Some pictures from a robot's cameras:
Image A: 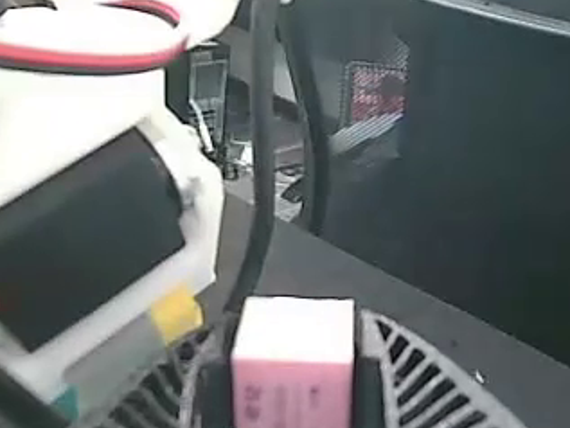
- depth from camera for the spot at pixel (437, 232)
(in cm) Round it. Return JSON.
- {"estimate_cm": 70}
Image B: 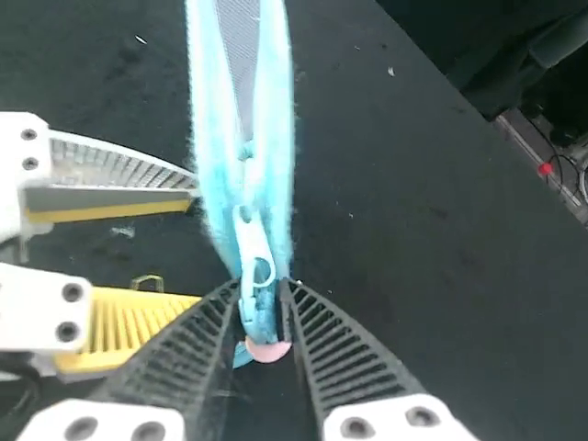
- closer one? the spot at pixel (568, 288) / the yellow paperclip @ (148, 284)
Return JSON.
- {"estimate": "yellow paperclip @ (148, 284)"}
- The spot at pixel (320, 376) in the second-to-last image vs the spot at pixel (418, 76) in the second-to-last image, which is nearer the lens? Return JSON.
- {"estimate": "spot at pixel (320, 376) in the second-to-last image"}
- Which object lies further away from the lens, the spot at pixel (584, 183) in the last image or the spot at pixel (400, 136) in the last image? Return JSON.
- {"estimate": "spot at pixel (584, 183) in the last image"}
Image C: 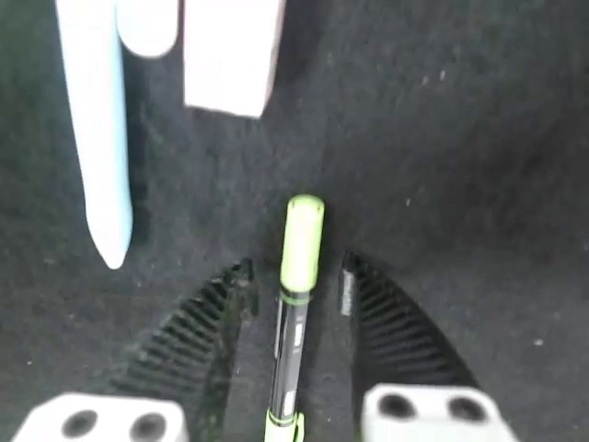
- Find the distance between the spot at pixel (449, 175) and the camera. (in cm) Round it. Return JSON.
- {"estimate_cm": 11}
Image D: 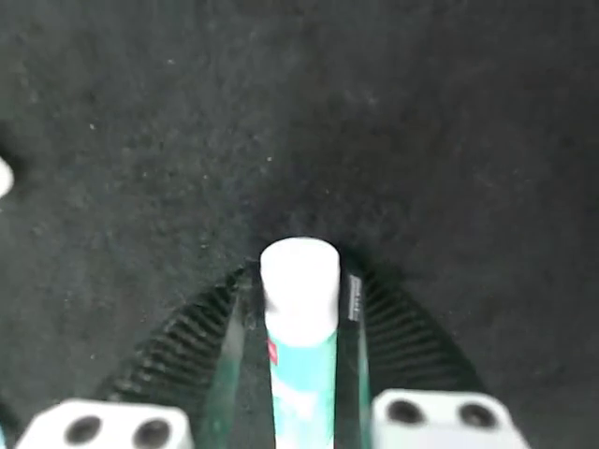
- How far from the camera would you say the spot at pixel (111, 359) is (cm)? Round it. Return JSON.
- {"estimate_cm": 14}
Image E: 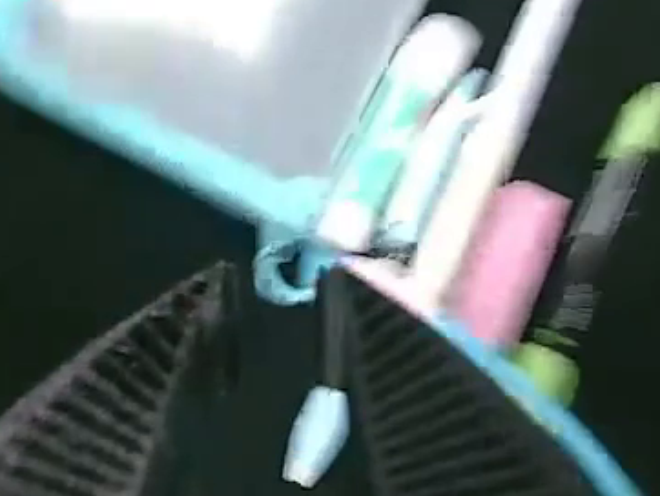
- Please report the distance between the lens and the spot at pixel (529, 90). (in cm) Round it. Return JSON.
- {"estimate_cm": 27}
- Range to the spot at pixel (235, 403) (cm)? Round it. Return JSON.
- {"estimate_cm": 26}
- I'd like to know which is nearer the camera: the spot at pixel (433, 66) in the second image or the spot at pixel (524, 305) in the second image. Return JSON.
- {"estimate": "spot at pixel (524, 305) in the second image"}
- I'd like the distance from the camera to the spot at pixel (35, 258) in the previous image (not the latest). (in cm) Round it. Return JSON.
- {"estimate_cm": 13}
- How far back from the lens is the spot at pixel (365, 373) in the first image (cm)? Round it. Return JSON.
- {"estimate_cm": 12}
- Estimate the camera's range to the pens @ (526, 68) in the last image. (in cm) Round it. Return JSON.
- {"estimate_cm": 26}
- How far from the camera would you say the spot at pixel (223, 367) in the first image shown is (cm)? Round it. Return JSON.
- {"estimate_cm": 12}
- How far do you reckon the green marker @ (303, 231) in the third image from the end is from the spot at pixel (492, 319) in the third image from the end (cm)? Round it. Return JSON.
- {"estimate_cm": 7}
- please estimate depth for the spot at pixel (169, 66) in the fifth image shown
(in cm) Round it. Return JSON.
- {"estimate_cm": 26}
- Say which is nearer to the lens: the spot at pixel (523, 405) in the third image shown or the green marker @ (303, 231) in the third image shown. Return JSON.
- {"estimate": "green marker @ (303, 231) in the third image shown"}
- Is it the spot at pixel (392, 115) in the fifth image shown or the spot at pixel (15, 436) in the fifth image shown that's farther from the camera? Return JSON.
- {"estimate": "spot at pixel (392, 115) in the fifth image shown"}
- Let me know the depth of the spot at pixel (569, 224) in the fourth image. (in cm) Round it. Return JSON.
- {"estimate_cm": 11}
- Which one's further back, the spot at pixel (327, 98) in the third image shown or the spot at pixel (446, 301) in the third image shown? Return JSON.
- {"estimate": "spot at pixel (446, 301) in the third image shown"}
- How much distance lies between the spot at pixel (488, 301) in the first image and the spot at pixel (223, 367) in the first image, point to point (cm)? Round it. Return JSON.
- {"estimate_cm": 61}
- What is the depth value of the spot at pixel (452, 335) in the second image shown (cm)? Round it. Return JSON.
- {"estimate_cm": 33}
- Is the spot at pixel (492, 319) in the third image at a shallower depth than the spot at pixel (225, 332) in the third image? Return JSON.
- {"estimate": false}
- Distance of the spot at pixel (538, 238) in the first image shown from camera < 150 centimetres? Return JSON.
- {"estimate": true}
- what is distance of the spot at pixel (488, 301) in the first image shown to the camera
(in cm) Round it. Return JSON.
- {"estimate_cm": 69}
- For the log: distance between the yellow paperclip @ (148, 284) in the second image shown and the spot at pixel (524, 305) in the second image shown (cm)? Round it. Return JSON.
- {"estimate_cm": 31}
